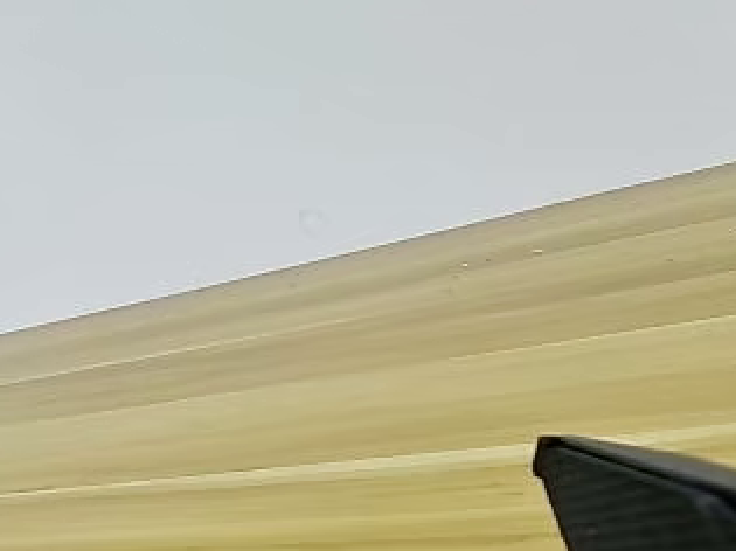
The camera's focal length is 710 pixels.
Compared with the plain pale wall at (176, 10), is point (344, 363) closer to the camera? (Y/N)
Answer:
Y.
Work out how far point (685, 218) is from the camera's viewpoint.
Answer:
0.554 m.
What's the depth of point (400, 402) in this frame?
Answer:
0.379 m.
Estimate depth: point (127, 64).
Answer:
0.615 m.
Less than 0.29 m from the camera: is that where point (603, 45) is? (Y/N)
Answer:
N.
